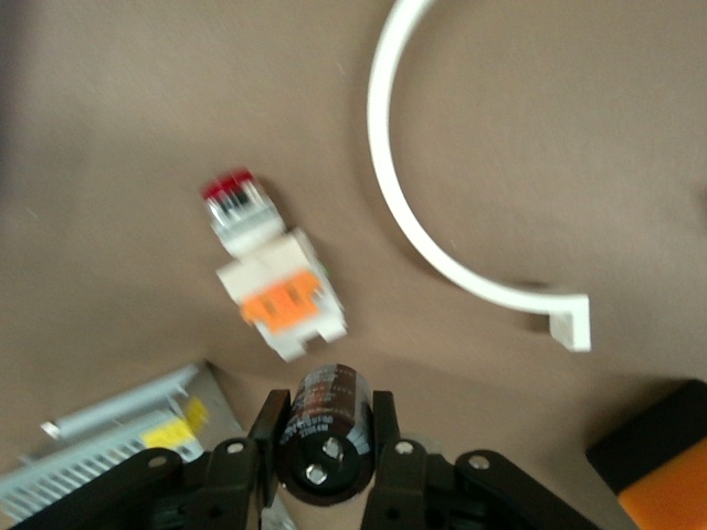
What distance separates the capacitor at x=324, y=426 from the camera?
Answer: 4.9 in.
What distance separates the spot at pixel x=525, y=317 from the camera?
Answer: 8.1 in.
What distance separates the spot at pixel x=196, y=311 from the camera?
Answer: 8.2 in.
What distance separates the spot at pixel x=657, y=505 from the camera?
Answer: 7.2 in.
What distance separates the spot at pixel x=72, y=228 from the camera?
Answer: 8.0 in.
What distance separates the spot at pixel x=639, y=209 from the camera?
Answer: 7.6 in.
